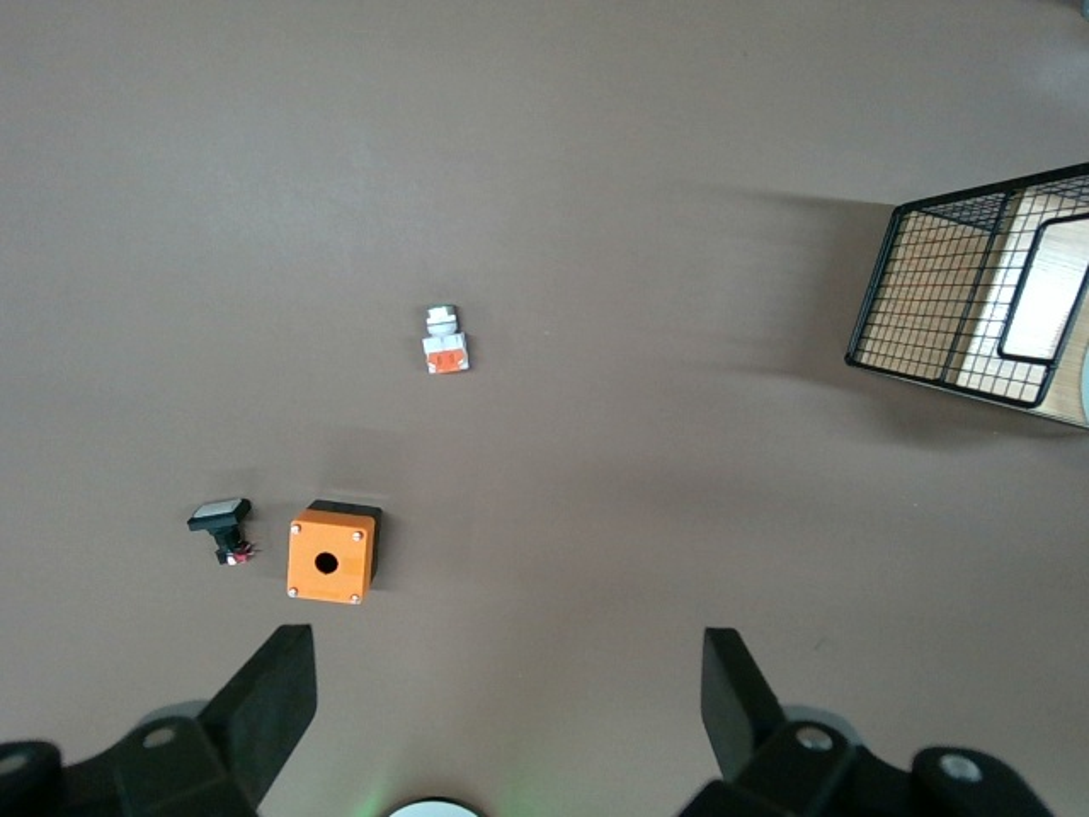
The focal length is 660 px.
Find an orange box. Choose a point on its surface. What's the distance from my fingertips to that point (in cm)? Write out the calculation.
Where the fingertips would meet: pixel (508, 665), depth ≈ 16.4 cm
Orange box: pixel (334, 535), depth ≈ 61.3 cm
Ahead = object depth - fingertip depth = 61.3 - 16.4 = 44.9 cm
Right of the fingertips ≈ -19.0 cm
Down from the fingertips ≈ 4.9 cm
Total distance = √(ahead² + right² + down²) = √(44.9² + (-19.0)² + 4.9²) = 49.0 cm
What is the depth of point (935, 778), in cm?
9.4
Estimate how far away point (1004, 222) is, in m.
0.48
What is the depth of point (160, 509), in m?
0.67
